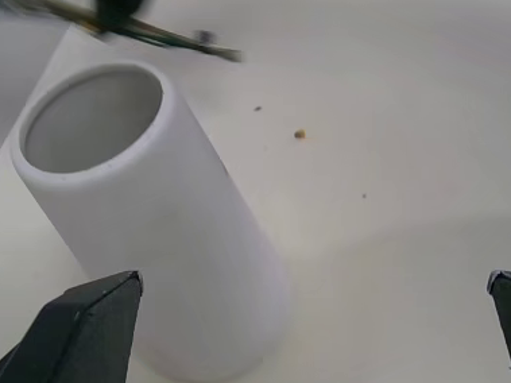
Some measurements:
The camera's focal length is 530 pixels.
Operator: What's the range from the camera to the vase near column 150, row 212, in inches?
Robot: 6.8 in
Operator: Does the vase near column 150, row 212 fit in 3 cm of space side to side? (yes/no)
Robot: no
